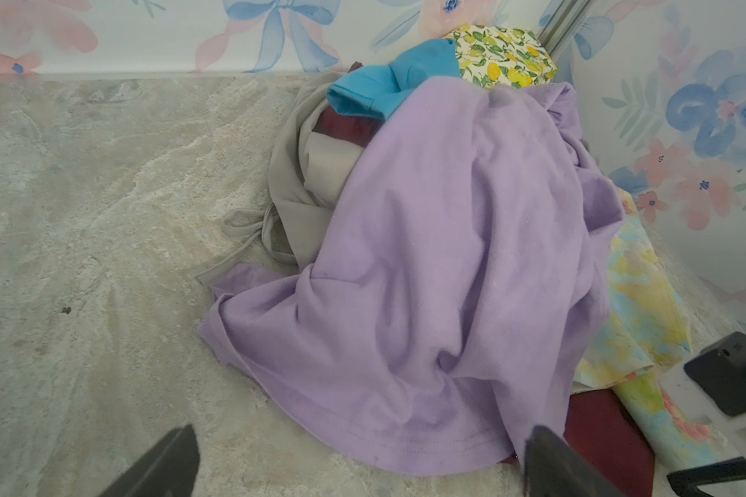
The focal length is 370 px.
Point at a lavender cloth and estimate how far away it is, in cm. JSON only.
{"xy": [417, 346], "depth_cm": 23.9}
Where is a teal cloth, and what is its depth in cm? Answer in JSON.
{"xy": [366, 93], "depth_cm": 27.8}
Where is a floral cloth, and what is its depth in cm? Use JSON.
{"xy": [501, 55], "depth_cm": 54.9}
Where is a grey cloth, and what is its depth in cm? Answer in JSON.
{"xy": [311, 160], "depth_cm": 24.4}
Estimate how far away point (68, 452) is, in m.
0.211
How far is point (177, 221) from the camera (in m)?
0.309
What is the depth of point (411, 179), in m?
0.238
